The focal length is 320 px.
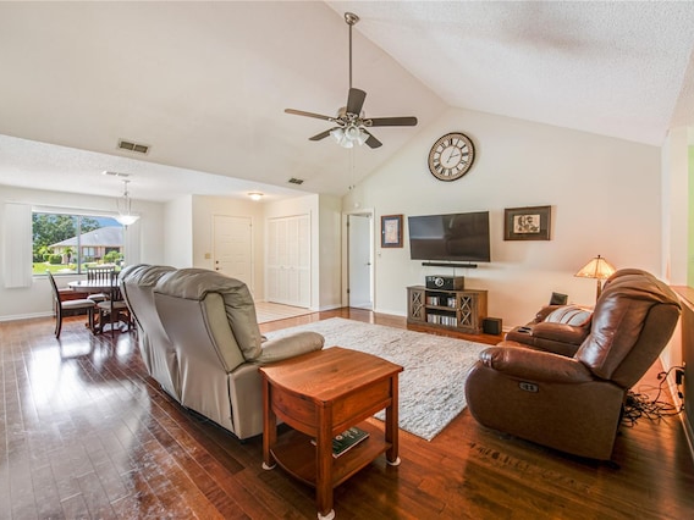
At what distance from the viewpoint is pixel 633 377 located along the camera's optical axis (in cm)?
173

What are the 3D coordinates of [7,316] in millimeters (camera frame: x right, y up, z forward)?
(-6123, -1026, 5782)

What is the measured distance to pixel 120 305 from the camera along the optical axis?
15.6 ft

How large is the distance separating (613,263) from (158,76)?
5.60 m

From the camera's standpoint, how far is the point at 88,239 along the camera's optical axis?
688 cm

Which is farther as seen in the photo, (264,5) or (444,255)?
(444,255)

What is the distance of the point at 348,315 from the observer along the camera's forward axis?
6204mm

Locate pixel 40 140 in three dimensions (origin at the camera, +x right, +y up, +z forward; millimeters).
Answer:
(-3345, 1300, 3503)

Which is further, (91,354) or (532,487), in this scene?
(91,354)

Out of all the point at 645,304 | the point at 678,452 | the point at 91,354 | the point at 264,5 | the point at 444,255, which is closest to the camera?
the point at 645,304

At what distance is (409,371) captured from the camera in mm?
3250

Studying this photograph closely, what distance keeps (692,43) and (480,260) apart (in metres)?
3.37

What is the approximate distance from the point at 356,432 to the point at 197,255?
590cm

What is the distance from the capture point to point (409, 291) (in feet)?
18.0

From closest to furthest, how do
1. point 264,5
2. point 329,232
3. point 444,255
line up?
point 264,5 < point 444,255 < point 329,232

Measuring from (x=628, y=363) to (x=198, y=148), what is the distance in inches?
190

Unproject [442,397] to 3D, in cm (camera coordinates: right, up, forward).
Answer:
(80, -114, 271)

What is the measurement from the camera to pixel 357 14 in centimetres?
293

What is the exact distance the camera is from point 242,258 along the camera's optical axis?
300 inches

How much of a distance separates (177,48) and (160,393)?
121 inches

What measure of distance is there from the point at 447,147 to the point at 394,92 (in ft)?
4.96

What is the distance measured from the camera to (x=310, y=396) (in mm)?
1451

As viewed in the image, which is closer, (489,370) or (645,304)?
(645,304)
